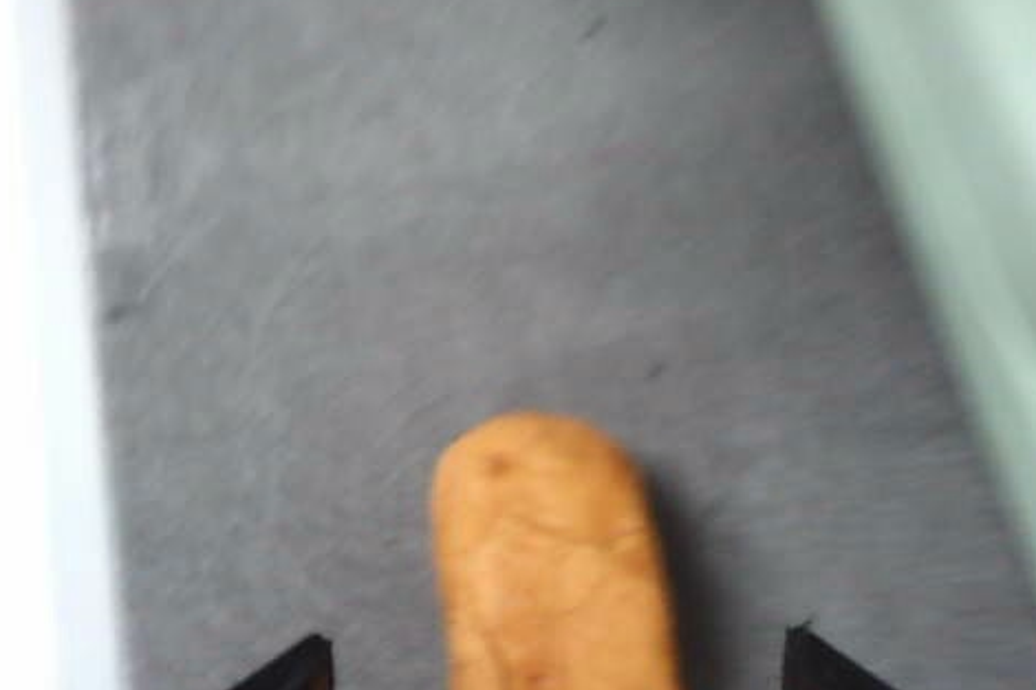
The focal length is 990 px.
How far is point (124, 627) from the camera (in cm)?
24.4
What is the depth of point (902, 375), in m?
0.256
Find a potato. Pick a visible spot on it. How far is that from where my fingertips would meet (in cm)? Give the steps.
Where the fingertips would meet: at (563, 665), depth: about 12.3 cm
Potato: at (560, 622), depth: about 19.8 cm
Forward = object depth - fingertip depth = 19.8 - 12.3 = 7.5 cm
Right of the fingertips: about 0.0 cm
Down from the fingertips: about 0.9 cm
Straight-line distance = sqrt(forward^2 + right^2 + down^2) = sqrt(7.5^2 + 0.0^2 + 0.9^2) = 7.6 cm
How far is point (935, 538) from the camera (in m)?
0.243
